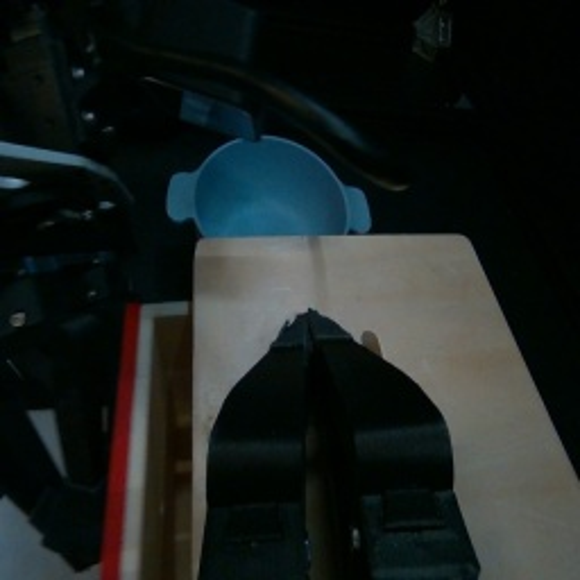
[request] Which is at less depth: the surface at (350, 379) or the surface at (388, 504)?
[reply] The surface at (388, 504)
[request] camera-to-surface at (302, 374) minus camera-to-surface at (361, 463)?
[reply] Approximately 2.4cm
[request] So how far is the surface at (429, 497) from the surface at (361, 463)?
[reply] Approximately 1.5cm
[request] Please tell me the depth of the surface at (302, 458) as seen from the camera.
[reply] Approximately 7.3cm
[request] i need the depth for the surface at (284, 413)
[reply] Approximately 8.1cm
[request] Give me the depth of the surface at (429, 497).
[reply] Approximately 7.2cm
